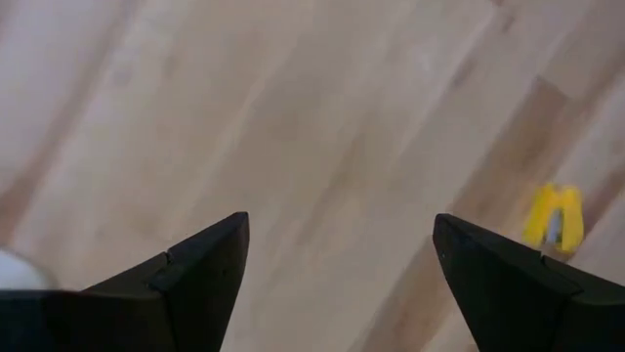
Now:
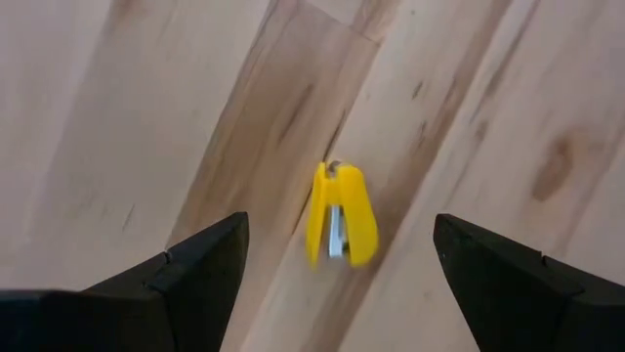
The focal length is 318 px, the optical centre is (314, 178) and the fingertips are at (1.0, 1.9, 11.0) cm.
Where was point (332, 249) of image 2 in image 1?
[549, 238]
